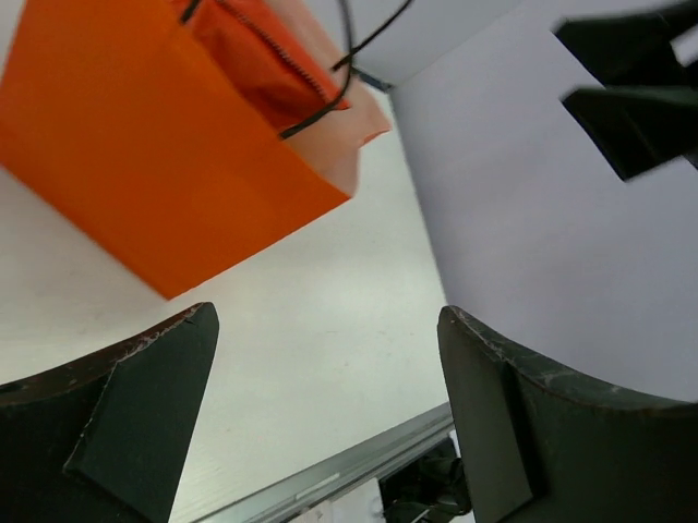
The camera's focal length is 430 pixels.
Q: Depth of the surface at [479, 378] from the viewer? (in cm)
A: 10.5
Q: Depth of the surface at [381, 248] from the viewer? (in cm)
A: 75.8
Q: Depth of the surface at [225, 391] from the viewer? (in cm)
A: 46.2
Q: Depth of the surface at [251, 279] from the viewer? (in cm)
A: 53.4
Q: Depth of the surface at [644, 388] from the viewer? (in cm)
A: 69.2
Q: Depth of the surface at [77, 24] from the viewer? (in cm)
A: 23.8
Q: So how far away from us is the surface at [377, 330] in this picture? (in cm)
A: 68.1
